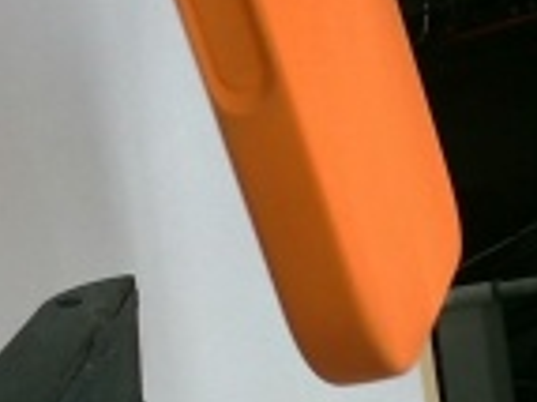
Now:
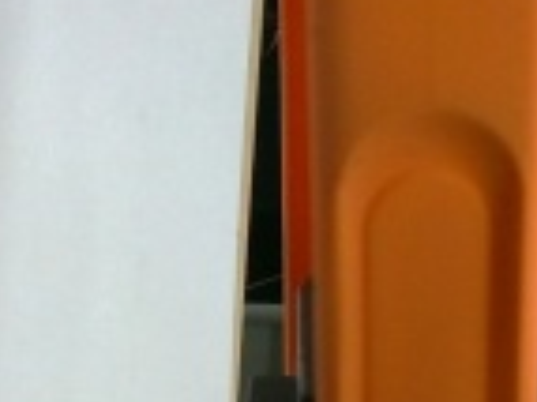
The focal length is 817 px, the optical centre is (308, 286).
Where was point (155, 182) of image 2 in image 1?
hidden
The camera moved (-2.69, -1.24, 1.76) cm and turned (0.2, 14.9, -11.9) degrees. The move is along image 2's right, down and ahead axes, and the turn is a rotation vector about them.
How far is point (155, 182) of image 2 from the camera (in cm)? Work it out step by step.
In image 1: hidden, so can't triangulate
Depth ≈ 33.7 cm
